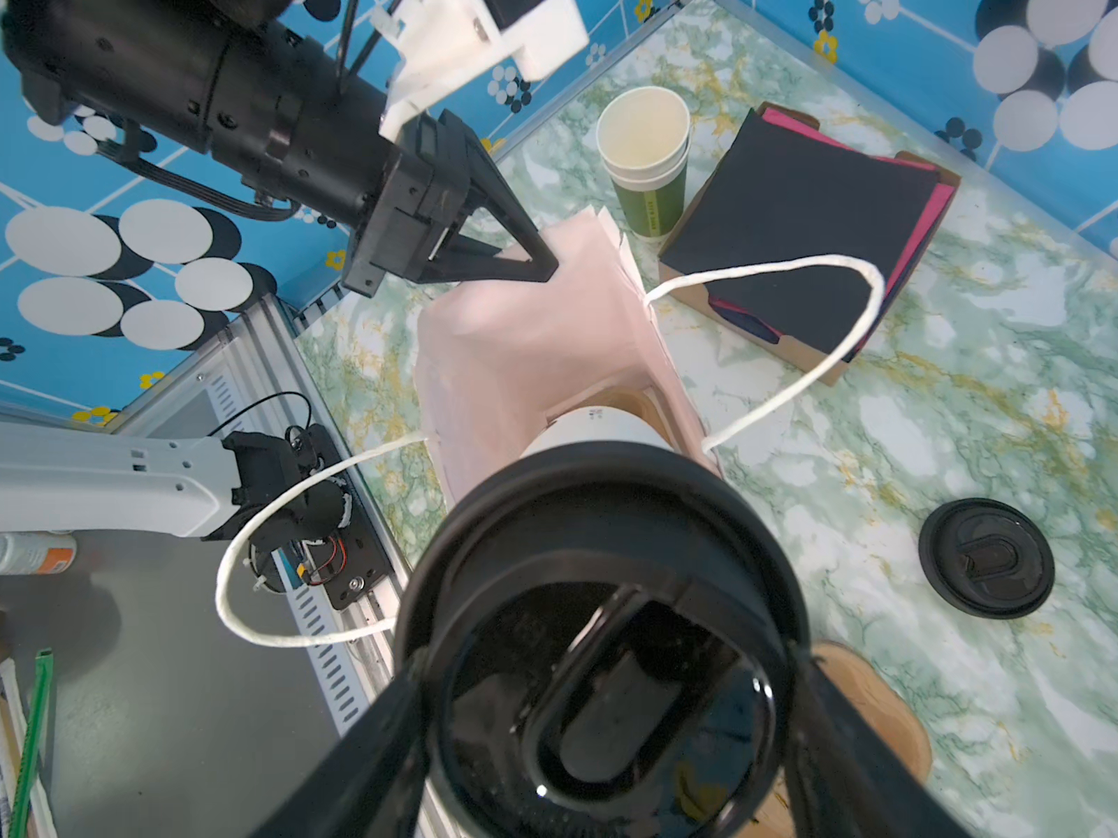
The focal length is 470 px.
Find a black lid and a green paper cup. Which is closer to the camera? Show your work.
Black lid: at (984, 551), depth ≈ 37.8 cm
Green paper cup: at (644, 120), depth ≈ 45.7 cm
Compare the depths: 37.8 < 45.7
Answer: black lid
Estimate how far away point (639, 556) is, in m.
0.07
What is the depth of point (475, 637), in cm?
8.2
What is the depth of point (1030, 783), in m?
0.35
